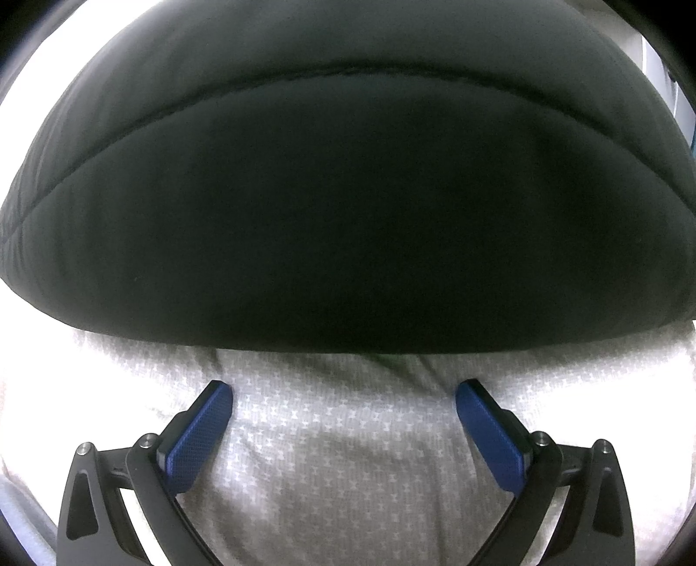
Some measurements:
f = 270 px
Operator: Distance of the spot at [342, 456] from the lens? Write numbers in words.
Robot: nine centimetres
Operator: How far does the camera sit from the spot at [461, 312]? Write numbers in words.
Robot: six centimetres
Operator: Find the distance between the spot at [461, 312] and the spot at [342, 456]. Write numbers in words.
Robot: seven centimetres
Operator: Pick the nearer of the spot at [289, 392] and the spot at [370, 327].
Robot: the spot at [370, 327]
Operator: What distance is the spot at [124, 390] from the camera at? Write numbers in words.
Robot: nine centimetres
